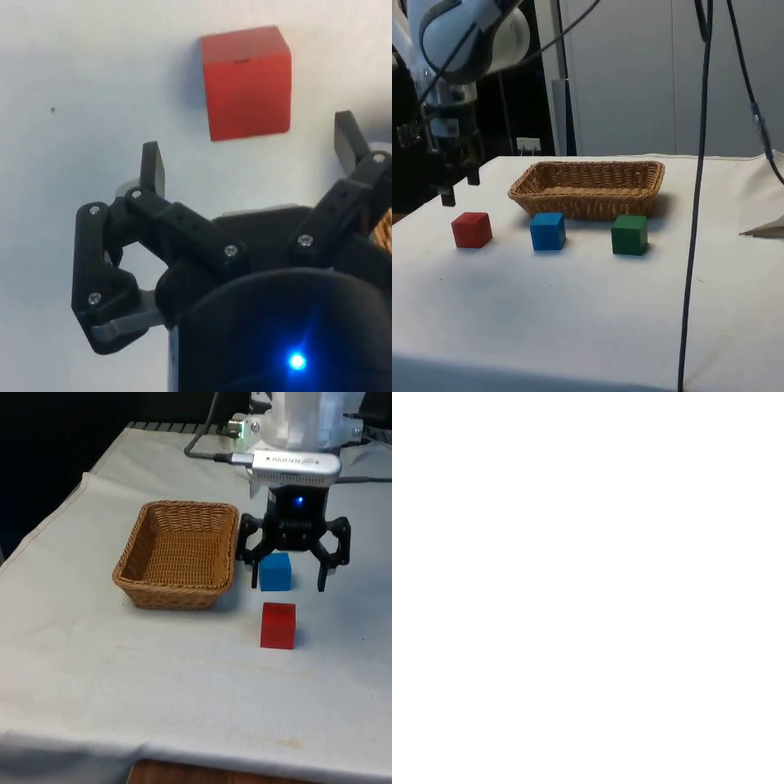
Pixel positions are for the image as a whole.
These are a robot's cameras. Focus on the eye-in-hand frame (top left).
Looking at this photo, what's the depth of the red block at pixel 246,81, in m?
About 0.280 m from the camera.
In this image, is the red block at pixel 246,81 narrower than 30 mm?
no
